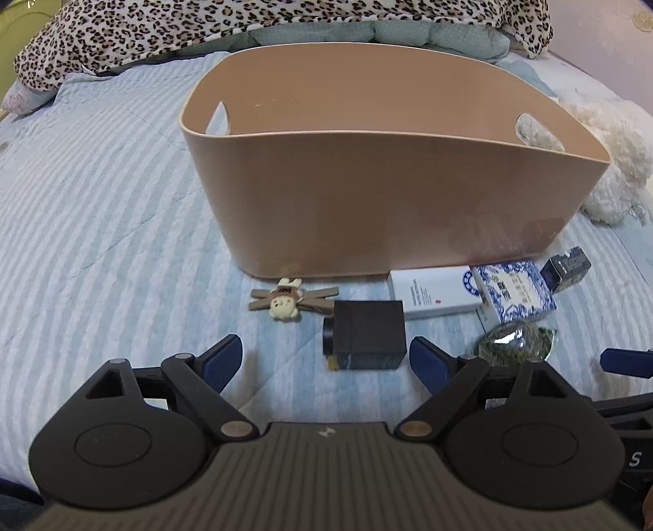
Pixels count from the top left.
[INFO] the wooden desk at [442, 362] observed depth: can't see any wooden desk
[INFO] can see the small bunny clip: yes
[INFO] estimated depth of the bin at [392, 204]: 142 mm
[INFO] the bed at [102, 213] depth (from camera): 233 mm
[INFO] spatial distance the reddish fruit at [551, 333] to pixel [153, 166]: no reddish fruit in this image
